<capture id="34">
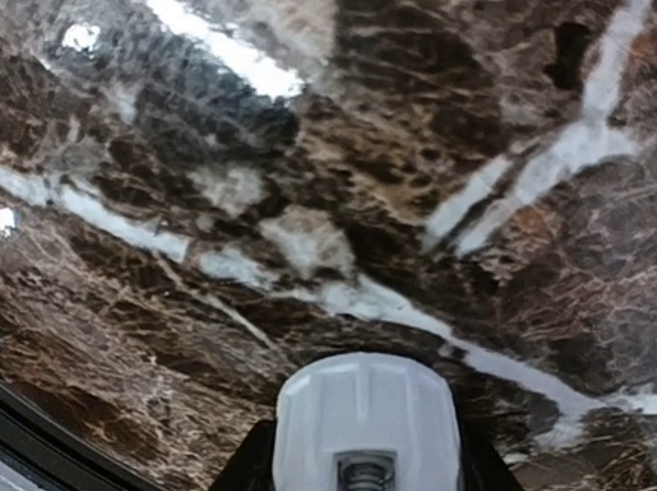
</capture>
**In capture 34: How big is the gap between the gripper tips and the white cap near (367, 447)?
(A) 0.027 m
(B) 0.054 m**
(A)

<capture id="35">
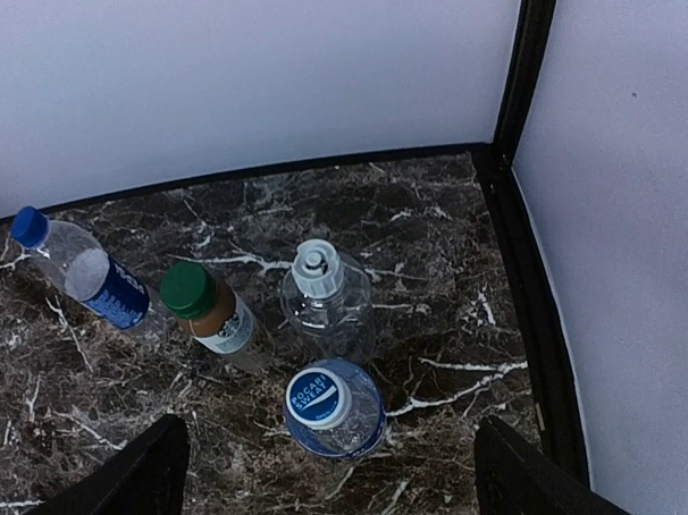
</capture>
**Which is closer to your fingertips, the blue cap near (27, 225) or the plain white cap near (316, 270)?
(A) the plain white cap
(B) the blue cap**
(A)

